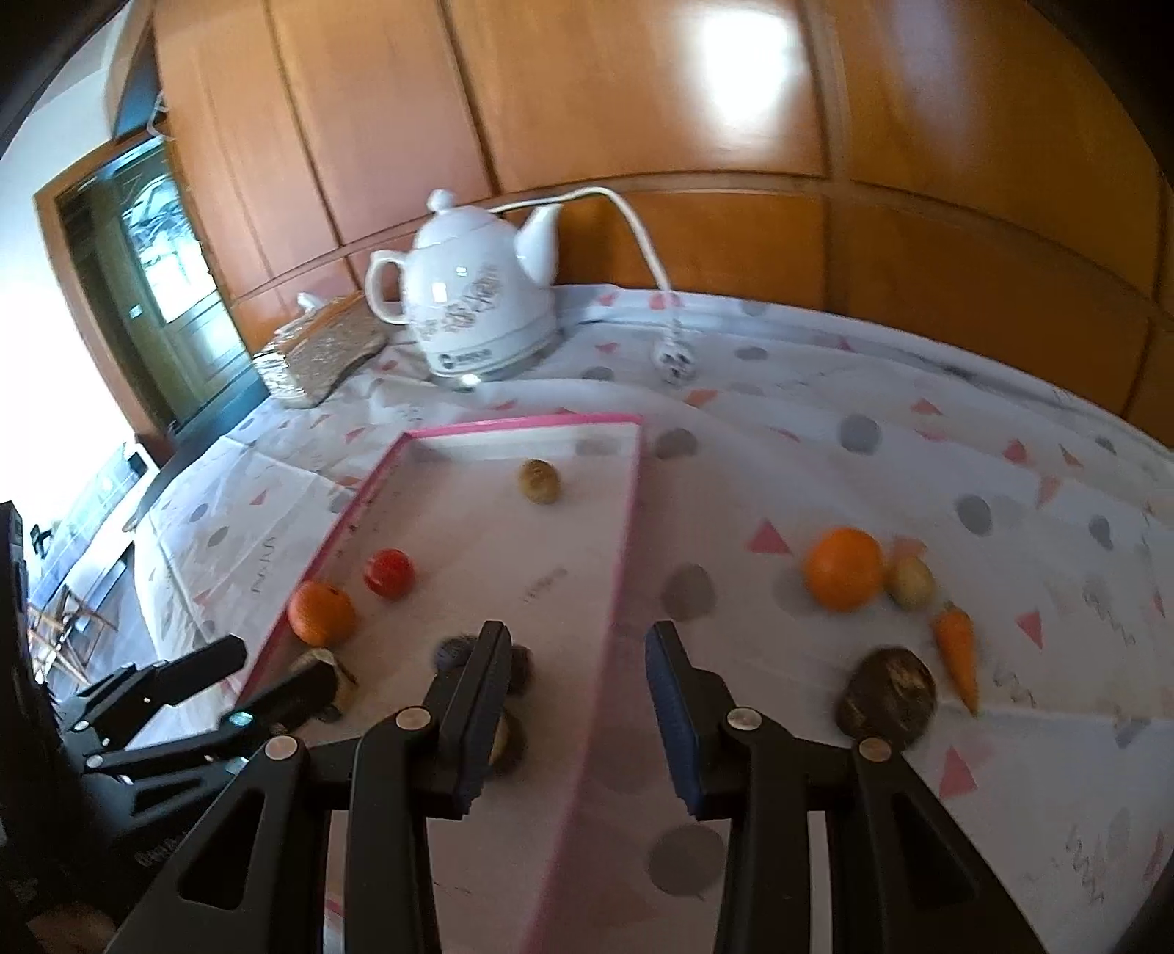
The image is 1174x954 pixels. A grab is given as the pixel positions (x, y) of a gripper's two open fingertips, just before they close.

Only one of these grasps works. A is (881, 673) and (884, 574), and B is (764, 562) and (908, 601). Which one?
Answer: B

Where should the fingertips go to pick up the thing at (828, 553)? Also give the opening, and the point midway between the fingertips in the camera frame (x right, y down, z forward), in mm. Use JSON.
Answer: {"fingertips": [[769, 562], [904, 598]], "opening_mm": 77, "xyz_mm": [130, 34, 196]}

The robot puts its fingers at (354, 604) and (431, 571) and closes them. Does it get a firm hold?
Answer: No

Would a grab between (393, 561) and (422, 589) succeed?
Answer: Yes

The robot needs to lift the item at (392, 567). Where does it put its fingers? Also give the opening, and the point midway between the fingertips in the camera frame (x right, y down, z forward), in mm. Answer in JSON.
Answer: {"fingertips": [[387, 610], [412, 558]], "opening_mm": 38, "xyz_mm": [-104, 42, 249]}

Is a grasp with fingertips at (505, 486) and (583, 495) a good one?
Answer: Yes

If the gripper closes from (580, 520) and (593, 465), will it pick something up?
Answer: No

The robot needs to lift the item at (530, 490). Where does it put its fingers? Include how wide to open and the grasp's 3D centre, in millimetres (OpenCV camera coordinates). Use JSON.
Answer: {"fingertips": [[508, 503], [577, 478]], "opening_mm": 45, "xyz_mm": [-21, -14, 280]}

